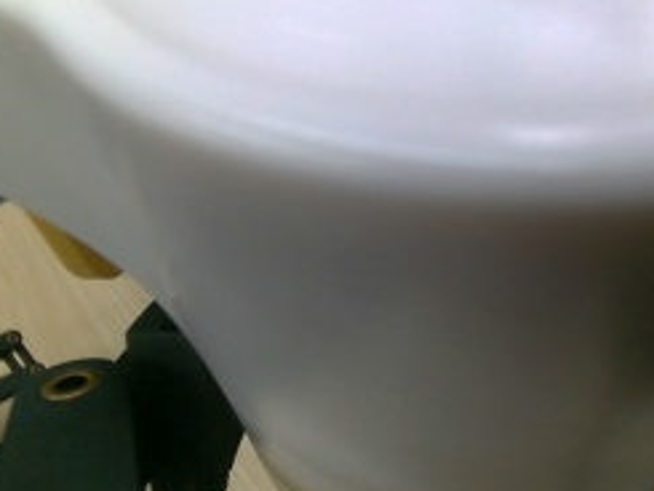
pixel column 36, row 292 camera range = 16.7 inches
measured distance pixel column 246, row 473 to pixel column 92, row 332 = 5.8 inches
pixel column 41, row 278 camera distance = 16.9 inches
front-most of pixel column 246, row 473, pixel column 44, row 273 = Pixel column 246, row 473
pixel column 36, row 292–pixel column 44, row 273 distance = 0.6 inches
